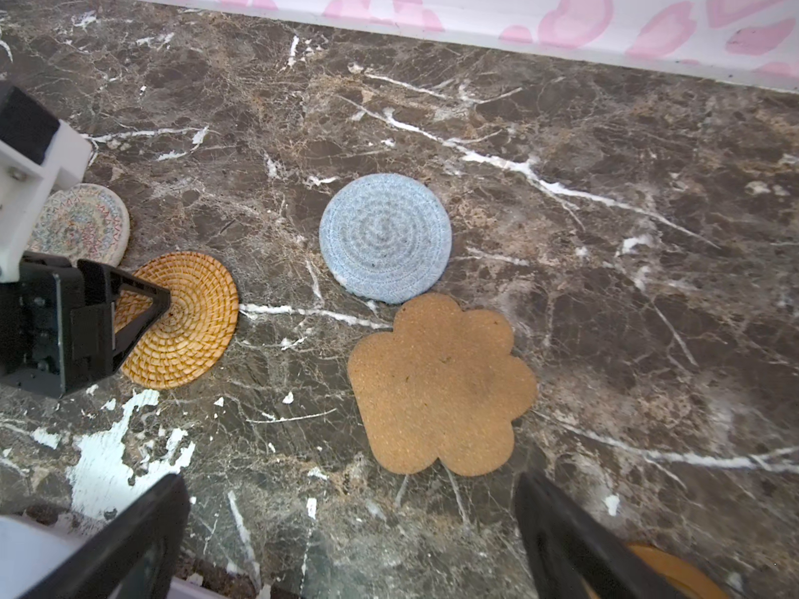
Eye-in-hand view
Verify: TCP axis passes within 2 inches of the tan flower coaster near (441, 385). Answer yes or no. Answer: No
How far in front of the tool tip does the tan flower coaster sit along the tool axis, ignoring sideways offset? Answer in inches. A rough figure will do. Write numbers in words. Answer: Five inches
